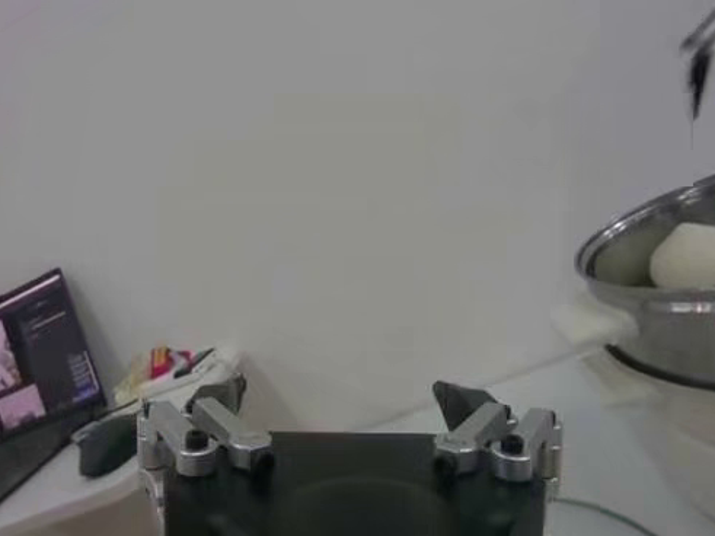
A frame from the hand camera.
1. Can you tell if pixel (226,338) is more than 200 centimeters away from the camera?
no
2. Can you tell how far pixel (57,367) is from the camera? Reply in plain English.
Roughly 78.3 centimeters from the viewpoint.
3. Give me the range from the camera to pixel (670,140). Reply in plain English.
The camera is 65.9 centimeters from pixel (670,140).
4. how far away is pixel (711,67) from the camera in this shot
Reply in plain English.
Its depth is about 63.8 centimeters.
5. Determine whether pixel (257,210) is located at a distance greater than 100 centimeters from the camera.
no
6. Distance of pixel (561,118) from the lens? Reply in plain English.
The camera is 66.6 centimeters from pixel (561,118).
